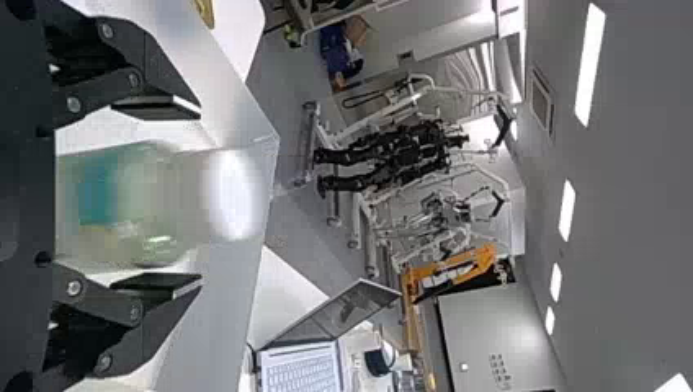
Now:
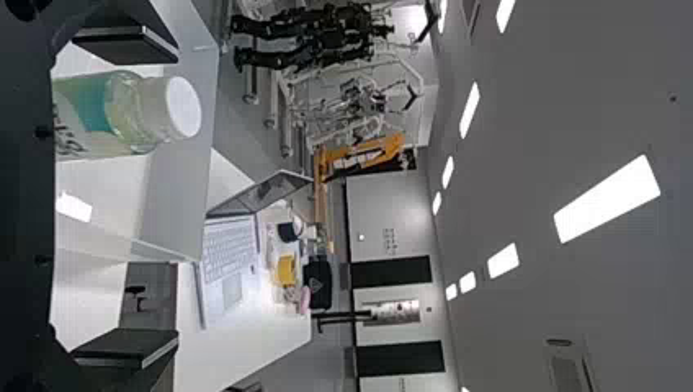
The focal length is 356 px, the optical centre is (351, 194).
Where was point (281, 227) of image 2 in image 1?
[369, 356]
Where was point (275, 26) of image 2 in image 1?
[353, 153]
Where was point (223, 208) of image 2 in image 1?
[294, 333]
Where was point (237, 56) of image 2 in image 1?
[320, 183]
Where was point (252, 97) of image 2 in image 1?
[335, 220]
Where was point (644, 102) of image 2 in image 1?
out of view
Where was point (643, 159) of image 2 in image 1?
out of view
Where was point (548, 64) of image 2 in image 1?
[655, 146]
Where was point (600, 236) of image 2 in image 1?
out of view
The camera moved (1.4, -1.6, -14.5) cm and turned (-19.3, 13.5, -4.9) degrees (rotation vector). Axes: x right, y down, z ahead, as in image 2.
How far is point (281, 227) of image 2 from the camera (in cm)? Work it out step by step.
Match in image 1: (369, 356)
Lens distortion: small
Corrected for the turn = (369, 356) rotated by (19.3, -13.5, 4.9) degrees = (278, 225)
Disparity in x = 278 − 281 = -3 px, too small to triangulate
Estimated depth ≈ 140.3 cm
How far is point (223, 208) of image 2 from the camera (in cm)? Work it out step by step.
Match in image 1: (294, 333)
Lens distortion: small
Corrected for the turn = (294, 333) rotated by (19.3, -13.5, 4.9) degrees = (203, 202)
Disparity in x = 203 − 223 = -20 px
Pixels from centre = 203 − 351 = -148 px
Depth = (focal length × move right − pixels from centre × move ahead) ÷ disparity = (356 × 1.4 − (-148) × (-14.5)) ÷ (-20) = (498.4 − 2146) ÷ (-20) = -1647.6 ÷ (-20) = 82.4 cm
